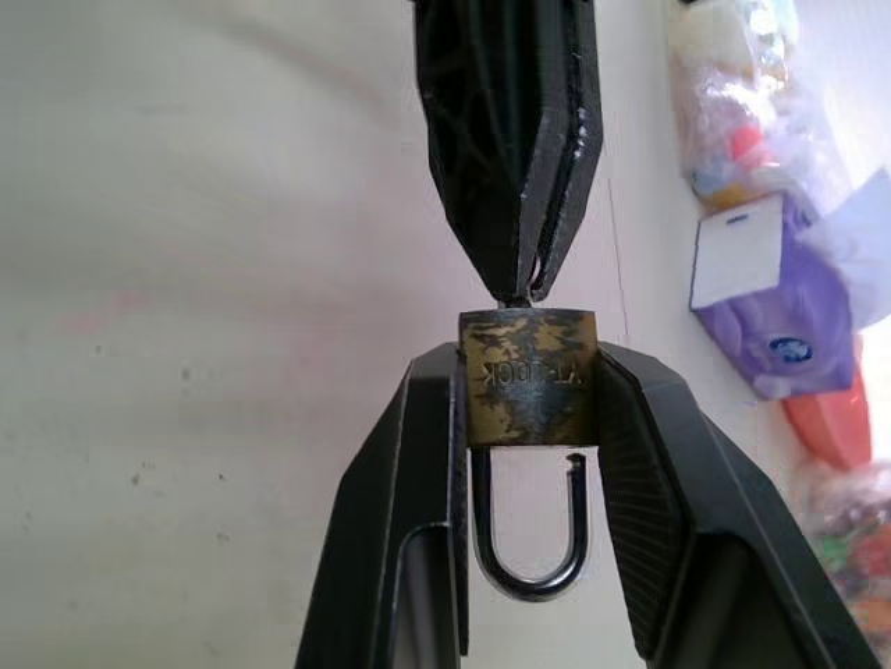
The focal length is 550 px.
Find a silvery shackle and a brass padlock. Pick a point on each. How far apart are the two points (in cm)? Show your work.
Silvery shackle: pixel (532, 588), depth ≈ 9.2 cm
Brass padlock: pixel (529, 375), depth ≈ 9.0 cm
Offset across the image ≈ 3.6 cm
Depth offset = 9.2 − 9.0 = 0.2 cm
Distance = √(offset across the image² + depth offset²) = √(3.6² + 0.2²) = 3.6 cm
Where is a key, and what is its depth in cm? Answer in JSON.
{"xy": [517, 304], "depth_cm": 9.7}
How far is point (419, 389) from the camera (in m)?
0.080
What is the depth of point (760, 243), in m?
0.341
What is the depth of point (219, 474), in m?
0.133
